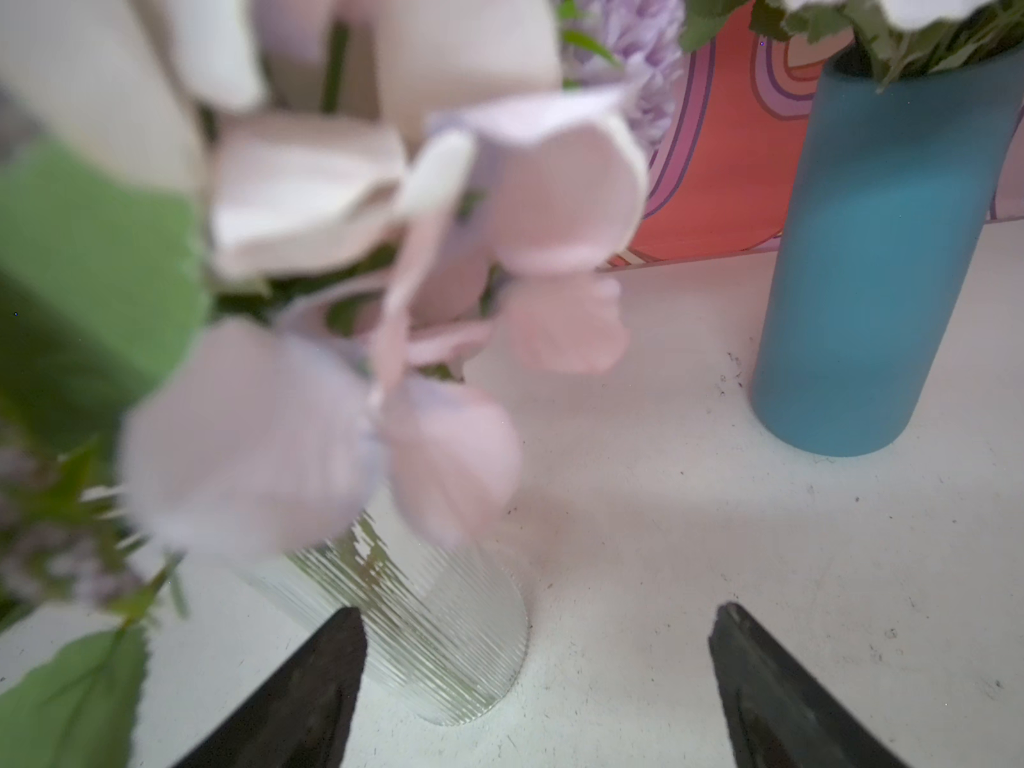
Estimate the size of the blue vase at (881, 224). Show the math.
Physical size ≈ 20.5 cm
Endpoints: (815, 452), (925, 76)
Size in the image = √((925 − 815)² + (452 − 76)²) = 392 px
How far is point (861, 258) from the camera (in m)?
0.209
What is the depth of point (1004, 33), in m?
0.158
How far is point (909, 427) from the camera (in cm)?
29.8
